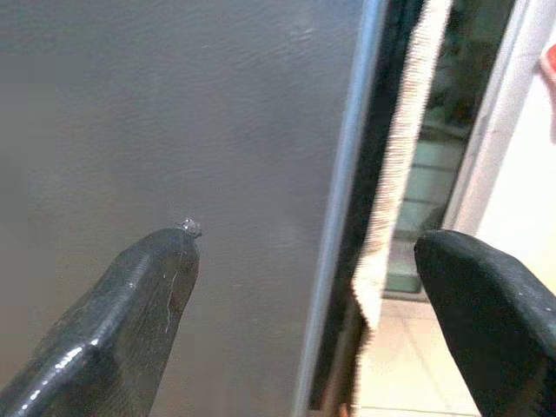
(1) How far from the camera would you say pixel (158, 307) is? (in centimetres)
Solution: about 6.9 cm
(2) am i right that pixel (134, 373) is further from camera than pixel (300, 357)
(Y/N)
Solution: N
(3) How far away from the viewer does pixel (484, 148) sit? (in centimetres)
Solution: about 120.9 cm
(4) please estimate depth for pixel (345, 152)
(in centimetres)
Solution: about 16.1 cm
